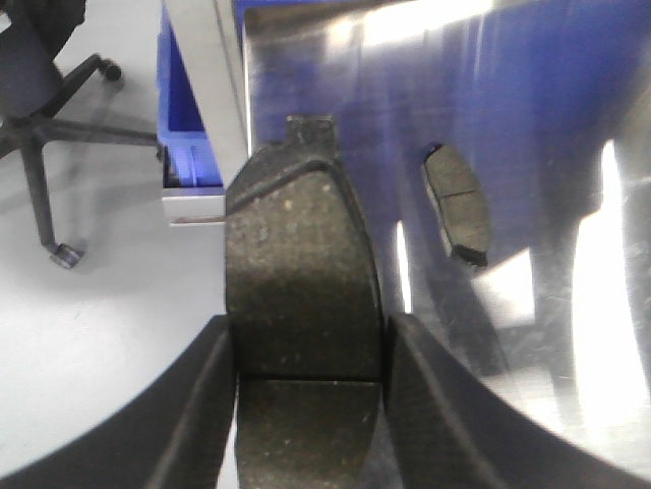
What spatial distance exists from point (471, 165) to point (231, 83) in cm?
30.3

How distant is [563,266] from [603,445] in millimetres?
123

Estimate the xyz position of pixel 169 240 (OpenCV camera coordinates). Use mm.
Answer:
(-364, 46, 1255)

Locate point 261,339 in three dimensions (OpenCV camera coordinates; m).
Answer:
(-0.012, 0.027, 0.113)

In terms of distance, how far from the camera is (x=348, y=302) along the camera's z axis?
110 mm

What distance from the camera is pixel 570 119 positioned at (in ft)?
1.46

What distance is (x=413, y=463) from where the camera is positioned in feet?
0.30

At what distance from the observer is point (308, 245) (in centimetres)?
11.0

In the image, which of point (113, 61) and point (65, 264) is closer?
point (65, 264)

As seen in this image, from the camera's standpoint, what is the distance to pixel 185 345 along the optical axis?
3.713 ft

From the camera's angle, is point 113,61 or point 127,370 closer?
point 127,370

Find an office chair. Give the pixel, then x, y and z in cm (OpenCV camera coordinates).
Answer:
(42, 72), at (-48.8, -26.8, 90.2)

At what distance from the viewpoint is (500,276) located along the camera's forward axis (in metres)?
0.38

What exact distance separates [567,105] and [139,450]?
47.9cm

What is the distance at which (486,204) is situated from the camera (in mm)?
390

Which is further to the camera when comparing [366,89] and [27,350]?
[27,350]

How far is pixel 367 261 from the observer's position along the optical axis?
110 mm

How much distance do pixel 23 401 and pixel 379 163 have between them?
105.3 cm
